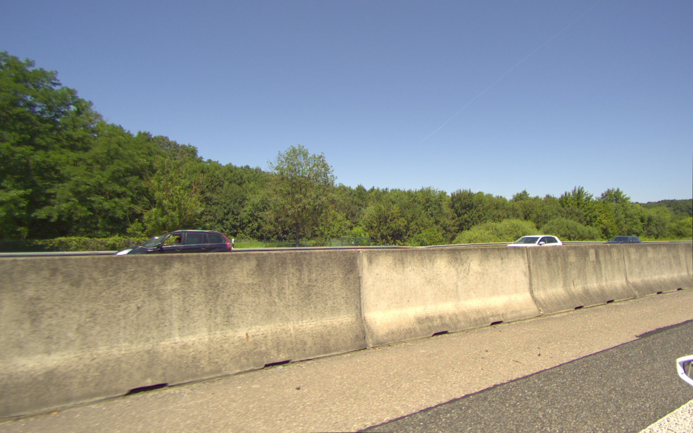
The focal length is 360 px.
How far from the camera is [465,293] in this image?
5440 mm

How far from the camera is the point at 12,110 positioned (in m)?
46.0

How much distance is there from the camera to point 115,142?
49.6 m

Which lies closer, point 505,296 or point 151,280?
point 151,280

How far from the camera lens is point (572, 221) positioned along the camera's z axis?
193ft

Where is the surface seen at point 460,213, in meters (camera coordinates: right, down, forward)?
(18.09, -0.82, 57.64)

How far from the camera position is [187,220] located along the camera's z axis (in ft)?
94.6

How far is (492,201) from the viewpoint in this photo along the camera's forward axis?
204 ft

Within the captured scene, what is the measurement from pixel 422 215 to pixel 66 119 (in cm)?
5383

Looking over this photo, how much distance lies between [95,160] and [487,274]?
56.8 m

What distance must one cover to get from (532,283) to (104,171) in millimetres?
55468

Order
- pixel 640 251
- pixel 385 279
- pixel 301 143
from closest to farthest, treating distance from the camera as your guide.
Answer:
pixel 385 279, pixel 640 251, pixel 301 143

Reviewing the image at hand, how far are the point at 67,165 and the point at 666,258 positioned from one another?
2302 inches

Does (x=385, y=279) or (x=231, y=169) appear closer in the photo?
(x=385, y=279)

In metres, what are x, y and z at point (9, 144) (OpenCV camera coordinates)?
(-41.11, -8.71, 43.00)

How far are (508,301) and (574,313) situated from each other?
131 cm

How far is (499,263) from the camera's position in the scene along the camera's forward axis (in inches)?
233

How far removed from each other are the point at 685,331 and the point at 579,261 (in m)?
2.30

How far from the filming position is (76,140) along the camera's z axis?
5198 centimetres

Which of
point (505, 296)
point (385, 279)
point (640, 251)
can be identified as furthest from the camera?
point (640, 251)

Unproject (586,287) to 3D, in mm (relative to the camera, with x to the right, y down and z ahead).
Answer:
(4784, 1312, 7154)

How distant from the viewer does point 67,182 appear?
46924 millimetres

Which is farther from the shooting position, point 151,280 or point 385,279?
point 385,279
